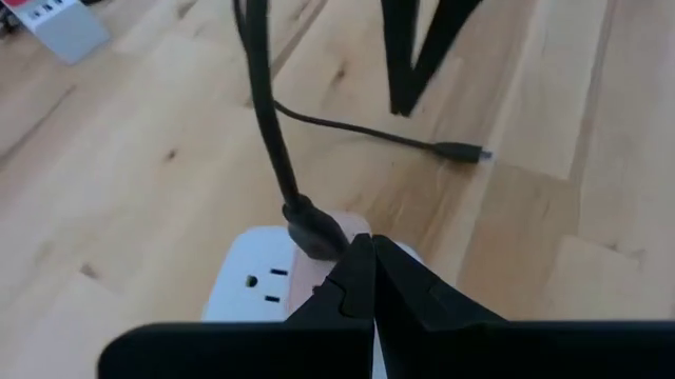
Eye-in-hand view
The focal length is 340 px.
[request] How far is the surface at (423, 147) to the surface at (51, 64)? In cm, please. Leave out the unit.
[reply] 35.4
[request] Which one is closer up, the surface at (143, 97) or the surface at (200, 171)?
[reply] surface at (200, 171)
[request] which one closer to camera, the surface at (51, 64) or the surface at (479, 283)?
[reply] surface at (479, 283)
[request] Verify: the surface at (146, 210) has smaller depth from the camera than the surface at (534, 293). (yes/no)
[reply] No
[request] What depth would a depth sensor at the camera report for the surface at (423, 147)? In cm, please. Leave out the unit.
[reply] 22.9
